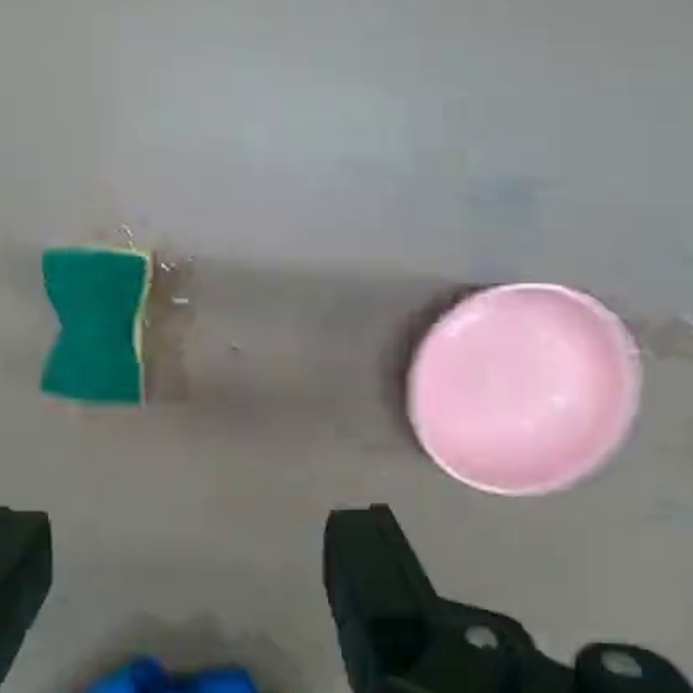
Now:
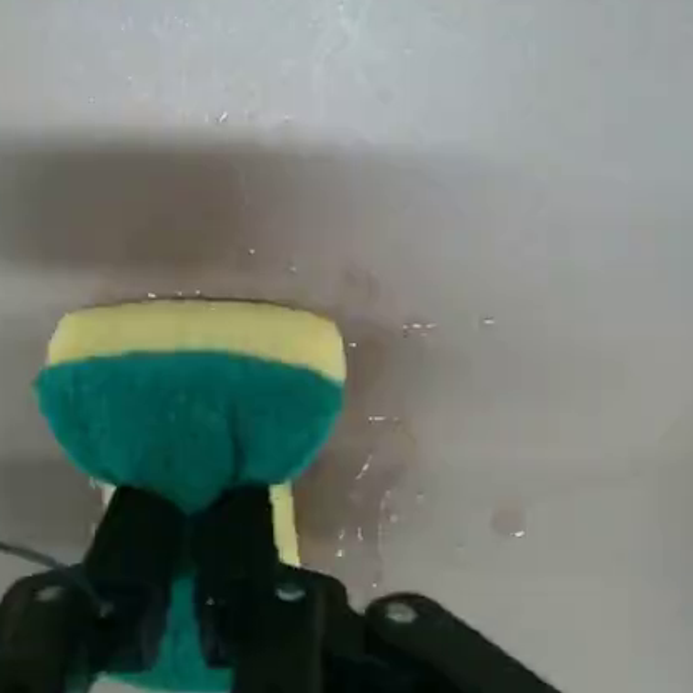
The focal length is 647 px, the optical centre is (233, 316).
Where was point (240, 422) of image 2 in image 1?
[109, 277]
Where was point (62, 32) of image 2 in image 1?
[60, 145]
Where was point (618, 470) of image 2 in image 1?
[281, 324]
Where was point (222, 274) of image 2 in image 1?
[115, 234]
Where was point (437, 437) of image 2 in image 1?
[203, 306]
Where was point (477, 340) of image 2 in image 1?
[215, 265]
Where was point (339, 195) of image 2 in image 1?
[159, 206]
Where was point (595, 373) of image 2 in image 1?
[265, 281]
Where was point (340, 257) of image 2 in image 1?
[160, 229]
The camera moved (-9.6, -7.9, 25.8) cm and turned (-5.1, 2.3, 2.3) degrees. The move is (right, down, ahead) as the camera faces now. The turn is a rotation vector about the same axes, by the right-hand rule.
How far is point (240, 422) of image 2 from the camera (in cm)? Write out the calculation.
Match in image 1: (109, 277)
Lens distortion: small
Without the rotation = (109, 277) rotated by (5.1, -2.3, -2.3) degrees = (78, 224)
Disparity in y = 224 - 422 = -198 px
Pixels from centre = 224 - 316 = -92 px
Depth = (focal length * move down - pixels from centre * move ahead) / disparity = (647 * (-7.9) - (-92) * 25.8) / (-198) = (-5111.3 - (-2373.6)) / (-198) = -2737.7 / (-198) = 13.8 cm
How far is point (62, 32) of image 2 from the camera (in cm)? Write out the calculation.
Match in image 1: (60, 145)
Lens distortion: small
Without the rotation = (60, 145) rotated by (5.1, -2.3, -2.3) degrees = (18, 87)
Disparity in y = 87 - 32 = 55 px
Pixels from centre = 87 - 316 = -229 px
Depth = (focal length * move down - pixels from centre * move ahead) / disparity = (647 * (-7.9) - (-229) * 25.8) / 55 = (-5111.3 - (-5908.2)) / 55 = 796.9 / 55 = 14.5 cm
